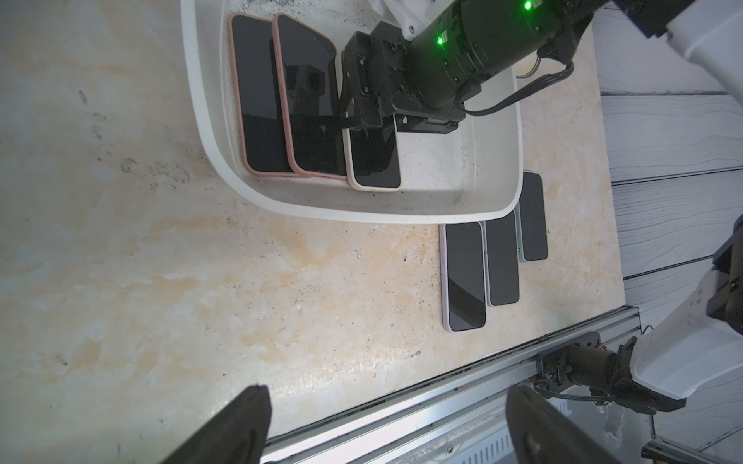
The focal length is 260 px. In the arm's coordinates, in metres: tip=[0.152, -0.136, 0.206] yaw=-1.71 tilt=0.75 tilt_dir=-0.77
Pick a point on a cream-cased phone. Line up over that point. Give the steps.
Cream-cased phone: pixel (374, 161)
Where the gripper would land: (286, 314)
Offset right in the image ≈ 0.085 m
Offset up in the image ≈ 0.157 m
Image right, in the arm's axes = (cos(yaw), sin(yaw)) = (cos(-1.71), sin(-1.71)) = (-0.139, -0.990)
Image up, in the arm's axes = (-sin(yaw), cos(yaw)) = (0.990, -0.139)
Move = offset right × image right + offset up × image up = 0.085 × (-0.139, -0.990) + 0.157 × (0.990, -0.139) = (0.144, -0.106) m
New position = tip + move = (0.152, -0.136) + (0.144, -0.106) = (0.296, -0.242) m
Length of the move = √(0.144² + (-0.106)²) = 0.179 m
Lined up already (within 0.02 m)? 0.179 ≥ 0.02, so no
